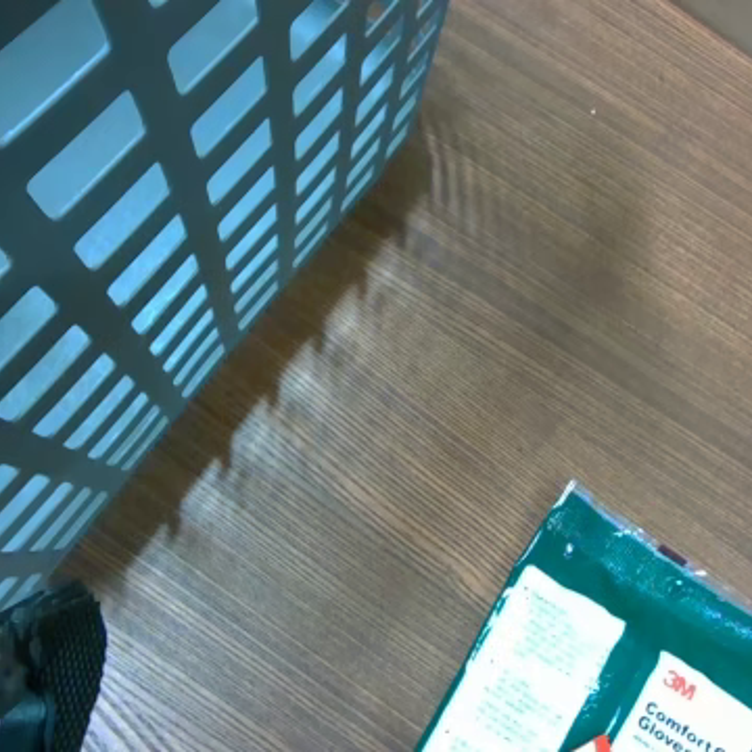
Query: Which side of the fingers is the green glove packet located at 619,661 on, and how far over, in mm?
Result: Looks like 72 millimeters right.
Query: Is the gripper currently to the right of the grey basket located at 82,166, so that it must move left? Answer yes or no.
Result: yes
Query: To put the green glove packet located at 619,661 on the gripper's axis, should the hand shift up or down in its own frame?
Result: Shift down.
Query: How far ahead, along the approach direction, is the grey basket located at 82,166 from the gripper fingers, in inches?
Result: Still 2.4 inches.
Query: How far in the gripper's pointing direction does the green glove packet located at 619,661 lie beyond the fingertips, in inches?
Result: 5.7 inches ahead.
